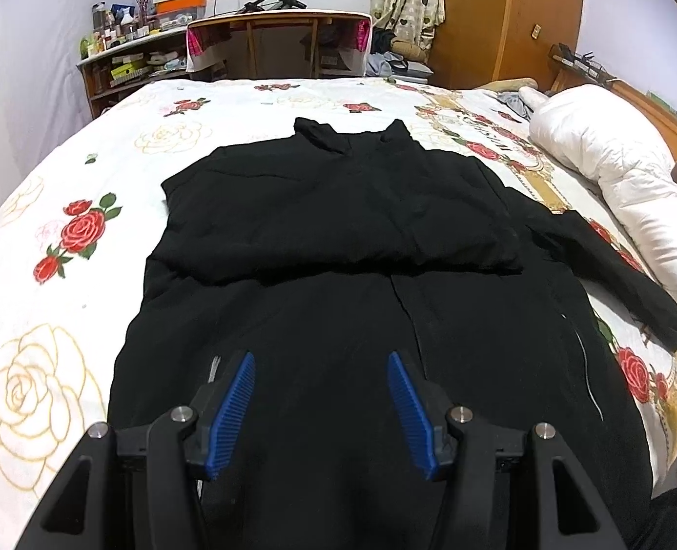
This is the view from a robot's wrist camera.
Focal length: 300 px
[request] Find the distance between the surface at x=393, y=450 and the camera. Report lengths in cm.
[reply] 17.1
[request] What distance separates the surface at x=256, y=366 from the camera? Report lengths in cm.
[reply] 20.7
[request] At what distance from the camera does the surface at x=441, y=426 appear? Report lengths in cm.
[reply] 7.2
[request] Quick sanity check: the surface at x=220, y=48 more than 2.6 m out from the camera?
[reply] No.
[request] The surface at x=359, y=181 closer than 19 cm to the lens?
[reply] No.
